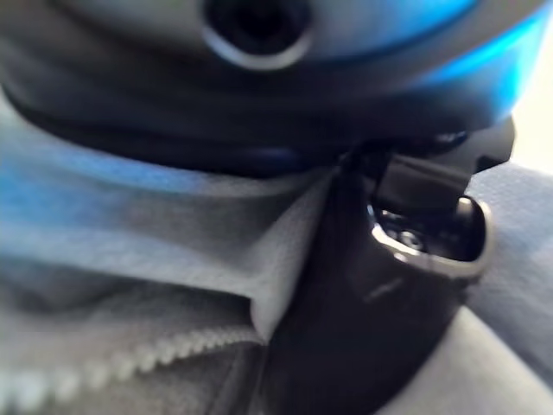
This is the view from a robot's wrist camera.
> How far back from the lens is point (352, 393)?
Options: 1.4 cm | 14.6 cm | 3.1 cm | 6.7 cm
6.7 cm
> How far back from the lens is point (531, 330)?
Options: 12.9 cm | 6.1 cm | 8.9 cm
6.1 cm
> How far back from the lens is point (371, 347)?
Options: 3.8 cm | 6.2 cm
6.2 cm
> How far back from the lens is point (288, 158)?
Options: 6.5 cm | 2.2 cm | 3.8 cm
6.5 cm
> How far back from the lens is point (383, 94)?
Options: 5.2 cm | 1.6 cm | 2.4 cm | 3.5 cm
5.2 cm
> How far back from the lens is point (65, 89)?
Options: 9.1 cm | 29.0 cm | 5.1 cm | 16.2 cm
5.1 cm
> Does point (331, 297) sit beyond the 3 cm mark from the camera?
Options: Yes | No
Yes
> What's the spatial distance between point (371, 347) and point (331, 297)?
1.5 cm
